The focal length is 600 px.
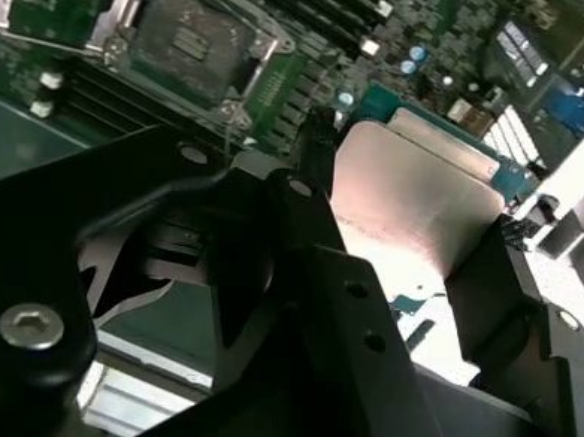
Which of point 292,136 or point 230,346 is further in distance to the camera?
point 292,136

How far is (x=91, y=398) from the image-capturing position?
547 millimetres

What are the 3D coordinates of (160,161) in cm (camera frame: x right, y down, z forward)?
(-2.2, -0.9, 10.3)

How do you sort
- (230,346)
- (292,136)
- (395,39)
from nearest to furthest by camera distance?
(230,346) < (395,39) < (292,136)

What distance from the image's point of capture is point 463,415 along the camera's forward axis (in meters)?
0.080

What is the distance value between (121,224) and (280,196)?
27 mm

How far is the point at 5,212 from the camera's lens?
0.080 m

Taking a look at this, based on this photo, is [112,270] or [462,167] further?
[462,167]

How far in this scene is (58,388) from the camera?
6.3 cm

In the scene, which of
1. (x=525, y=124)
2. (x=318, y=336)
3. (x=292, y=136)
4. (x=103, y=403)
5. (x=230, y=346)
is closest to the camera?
(x=318, y=336)

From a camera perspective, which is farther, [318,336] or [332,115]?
[332,115]

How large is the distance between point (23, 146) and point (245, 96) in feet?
0.435

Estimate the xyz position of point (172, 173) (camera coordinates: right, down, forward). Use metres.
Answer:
(-0.019, -0.007, 0.101)

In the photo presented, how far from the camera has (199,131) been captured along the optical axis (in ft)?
1.251

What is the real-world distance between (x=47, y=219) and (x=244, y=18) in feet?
0.933

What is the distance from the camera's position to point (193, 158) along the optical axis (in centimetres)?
10.8

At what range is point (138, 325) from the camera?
0.942ft

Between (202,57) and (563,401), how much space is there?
1.024 feet

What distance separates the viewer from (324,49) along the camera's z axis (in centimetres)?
34.5

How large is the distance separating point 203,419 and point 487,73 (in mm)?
312

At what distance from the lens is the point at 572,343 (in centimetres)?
10.4

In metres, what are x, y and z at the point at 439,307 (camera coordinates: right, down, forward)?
(0.067, 0.040, 0.262)

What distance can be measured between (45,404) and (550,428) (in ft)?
0.220
